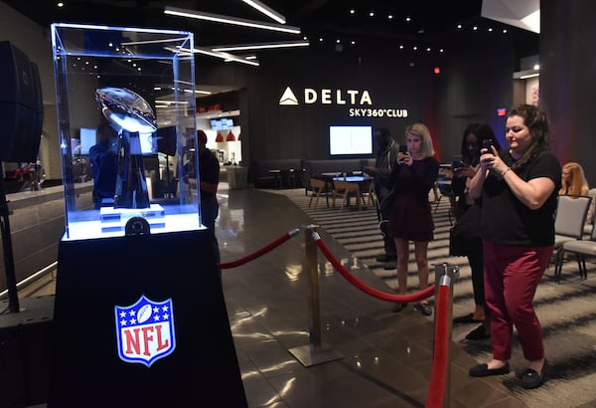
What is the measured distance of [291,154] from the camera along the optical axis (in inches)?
645

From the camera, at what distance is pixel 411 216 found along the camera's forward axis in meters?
3.43

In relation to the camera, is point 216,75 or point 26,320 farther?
point 216,75

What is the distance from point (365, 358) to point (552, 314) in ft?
5.63

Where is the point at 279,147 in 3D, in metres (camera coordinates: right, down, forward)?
(-0.67, -2.05, 16.25)

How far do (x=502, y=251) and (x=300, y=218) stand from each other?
256 inches

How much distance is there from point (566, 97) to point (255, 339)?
575cm

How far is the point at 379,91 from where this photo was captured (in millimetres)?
17359

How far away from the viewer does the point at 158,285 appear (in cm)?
183

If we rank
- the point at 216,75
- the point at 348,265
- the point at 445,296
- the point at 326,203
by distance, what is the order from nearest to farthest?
1. the point at 445,296
2. the point at 348,265
3. the point at 326,203
4. the point at 216,75

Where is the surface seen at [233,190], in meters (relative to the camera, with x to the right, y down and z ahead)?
(-2.23, -0.47, 15.50)

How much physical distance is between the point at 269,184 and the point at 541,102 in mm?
10262

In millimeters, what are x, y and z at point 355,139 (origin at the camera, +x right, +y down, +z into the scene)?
(2165, -2428, 16891)

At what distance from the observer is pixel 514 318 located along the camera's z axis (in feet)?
7.89

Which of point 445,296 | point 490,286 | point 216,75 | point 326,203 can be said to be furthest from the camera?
point 216,75

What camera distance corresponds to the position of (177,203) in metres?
2.18

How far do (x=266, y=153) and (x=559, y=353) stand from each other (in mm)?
13832

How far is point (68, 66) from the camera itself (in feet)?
6.24

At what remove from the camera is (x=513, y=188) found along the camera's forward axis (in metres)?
2.27

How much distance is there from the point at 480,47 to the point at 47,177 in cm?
1418

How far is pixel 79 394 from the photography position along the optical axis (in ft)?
5.69

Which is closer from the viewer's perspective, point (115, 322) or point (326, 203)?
point (115, 322)
